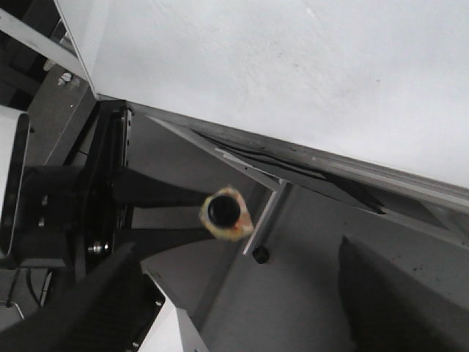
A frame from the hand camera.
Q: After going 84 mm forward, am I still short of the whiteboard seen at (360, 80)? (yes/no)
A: yes
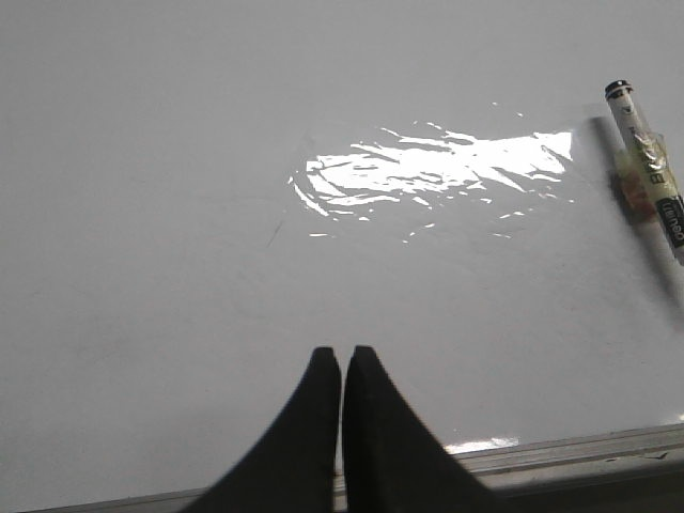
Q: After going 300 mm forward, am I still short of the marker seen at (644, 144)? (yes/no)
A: no
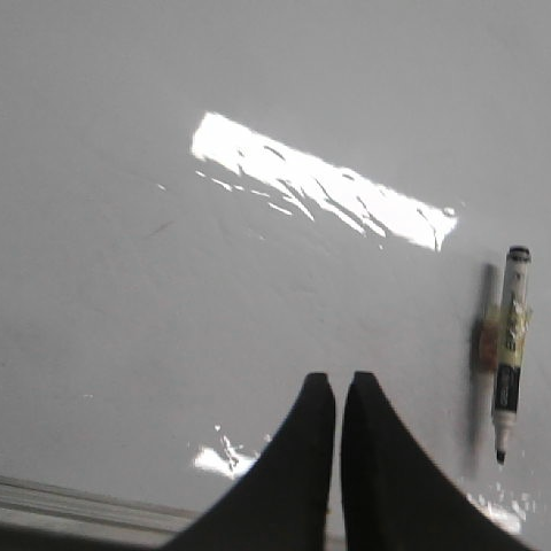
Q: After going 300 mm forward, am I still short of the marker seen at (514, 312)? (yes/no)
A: no
